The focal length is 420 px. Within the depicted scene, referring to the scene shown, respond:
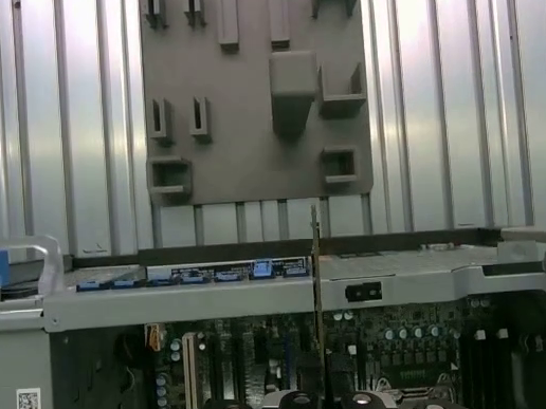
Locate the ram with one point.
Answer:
(316, 290)

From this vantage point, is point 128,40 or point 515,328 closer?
point 515,328

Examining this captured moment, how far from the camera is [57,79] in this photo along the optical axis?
1.338 feet

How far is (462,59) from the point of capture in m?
0.399

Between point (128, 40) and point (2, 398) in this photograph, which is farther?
point (128, 40)

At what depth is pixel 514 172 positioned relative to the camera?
39.2cm

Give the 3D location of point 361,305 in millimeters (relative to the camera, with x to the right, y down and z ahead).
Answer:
(48, 55, 225)

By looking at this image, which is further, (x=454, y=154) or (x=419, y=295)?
(x=454, y=154)

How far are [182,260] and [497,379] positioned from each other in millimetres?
306

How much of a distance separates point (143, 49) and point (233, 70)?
87mm

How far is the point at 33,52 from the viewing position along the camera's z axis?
41.0 centimetres

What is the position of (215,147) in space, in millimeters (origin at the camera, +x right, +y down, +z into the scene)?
(-53, -53, 394)

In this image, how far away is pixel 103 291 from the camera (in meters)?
0.245

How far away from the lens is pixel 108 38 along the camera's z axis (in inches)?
16.10

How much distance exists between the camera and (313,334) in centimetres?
37.3

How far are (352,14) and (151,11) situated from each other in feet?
0.608

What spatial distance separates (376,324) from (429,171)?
0.502 feet

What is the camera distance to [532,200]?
1.281 ft
